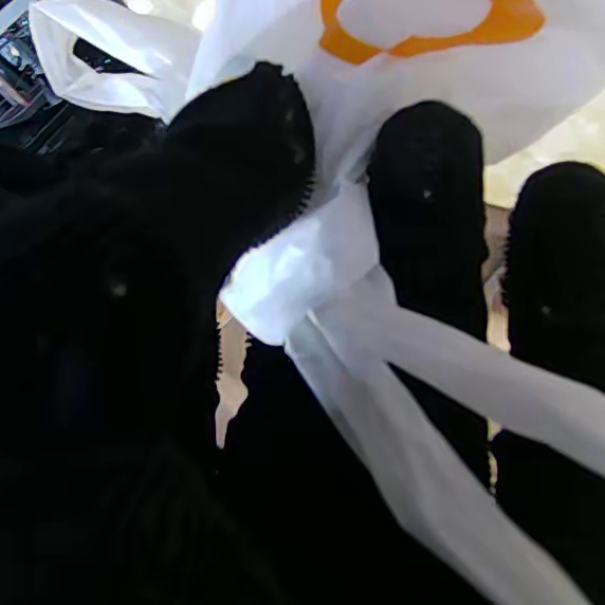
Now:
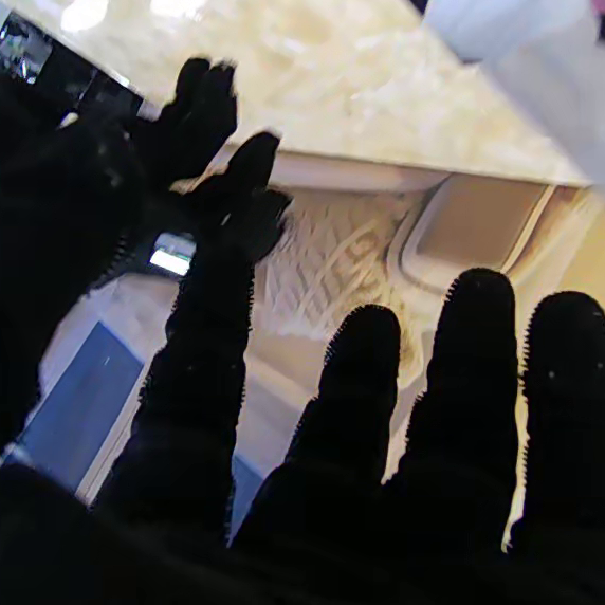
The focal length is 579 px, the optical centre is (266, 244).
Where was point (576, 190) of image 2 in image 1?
out of view
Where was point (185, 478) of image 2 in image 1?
on the gripper
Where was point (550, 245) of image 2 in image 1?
out of view
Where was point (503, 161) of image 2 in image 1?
out of view
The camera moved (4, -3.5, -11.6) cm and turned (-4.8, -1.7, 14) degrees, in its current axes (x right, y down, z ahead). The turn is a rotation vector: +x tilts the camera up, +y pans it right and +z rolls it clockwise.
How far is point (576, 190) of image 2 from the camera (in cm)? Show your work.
Same point in image 1: out of view, so can't triangulate
Depth by eye: about 44.1 cm
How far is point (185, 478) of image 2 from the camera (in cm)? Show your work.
Same point in image 1: it moves with the camera, so can't triangulate
Depth by eye: about 10.4 cm
